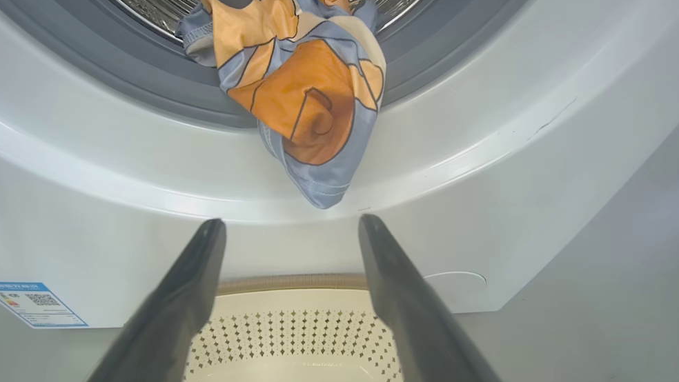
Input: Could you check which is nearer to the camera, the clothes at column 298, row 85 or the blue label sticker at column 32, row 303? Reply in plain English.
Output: Weighing the clothes at column 298, row 85 against the blue label sticker at column 32, row 303 for camera distance, the nearer is the clothes.
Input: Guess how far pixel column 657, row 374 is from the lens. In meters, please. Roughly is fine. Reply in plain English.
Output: Pixel column 657, row 374 sits 0.42 m from the camera.
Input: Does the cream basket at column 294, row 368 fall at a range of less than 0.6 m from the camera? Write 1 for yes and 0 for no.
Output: 1
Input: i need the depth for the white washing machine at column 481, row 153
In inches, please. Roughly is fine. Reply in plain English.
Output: From the viewpoint of this photo, the white washing machine at column 481, row 153 is 9 in away.
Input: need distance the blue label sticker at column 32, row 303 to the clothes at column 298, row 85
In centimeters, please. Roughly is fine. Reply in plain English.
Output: The actual distance between the blue label sticker at column 32, row 303 and the clothes at column 298, row 85 is close to 36 cm.
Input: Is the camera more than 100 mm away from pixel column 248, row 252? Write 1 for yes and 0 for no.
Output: 1
